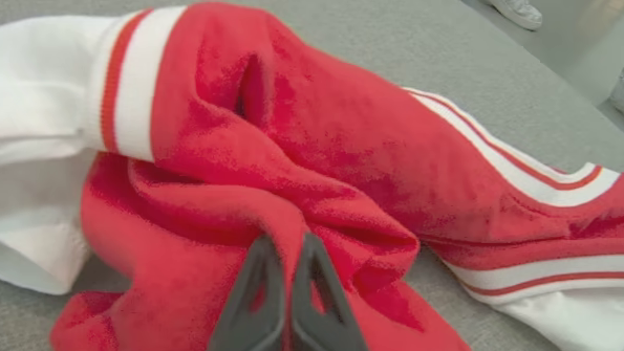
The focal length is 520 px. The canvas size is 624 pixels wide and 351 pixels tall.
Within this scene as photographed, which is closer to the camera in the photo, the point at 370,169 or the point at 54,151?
the point at 54,151

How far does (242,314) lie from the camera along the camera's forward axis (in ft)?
0.265

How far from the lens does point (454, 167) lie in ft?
0.610

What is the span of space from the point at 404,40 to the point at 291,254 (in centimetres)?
35.8

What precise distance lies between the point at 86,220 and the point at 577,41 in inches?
90.09

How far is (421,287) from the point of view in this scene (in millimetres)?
226

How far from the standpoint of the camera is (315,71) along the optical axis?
0.148 metres

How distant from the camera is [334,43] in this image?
0.362 metres

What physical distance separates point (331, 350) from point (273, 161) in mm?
63

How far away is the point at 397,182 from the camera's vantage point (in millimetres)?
172

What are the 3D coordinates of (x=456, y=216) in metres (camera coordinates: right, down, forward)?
(0.054, 0.016, 0.197)

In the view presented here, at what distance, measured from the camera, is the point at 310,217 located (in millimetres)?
133

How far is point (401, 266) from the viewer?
14.5 centimetres

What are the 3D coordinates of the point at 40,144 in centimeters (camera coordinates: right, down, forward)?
(-6.3, -0.7, 11.5)

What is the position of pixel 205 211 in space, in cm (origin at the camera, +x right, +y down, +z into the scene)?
(-2.4, 0.8, 11.3)

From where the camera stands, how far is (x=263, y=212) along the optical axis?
0.107 metres

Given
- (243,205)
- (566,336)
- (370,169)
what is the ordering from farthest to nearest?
(566,336)
(370,169)
(243,205)

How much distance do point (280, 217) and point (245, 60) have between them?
48 mm

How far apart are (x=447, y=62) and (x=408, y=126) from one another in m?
0.280

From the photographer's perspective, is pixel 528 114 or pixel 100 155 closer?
pixel 100 155

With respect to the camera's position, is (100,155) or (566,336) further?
(566,336)

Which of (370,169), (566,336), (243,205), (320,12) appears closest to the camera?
(243,205)

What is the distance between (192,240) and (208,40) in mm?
49
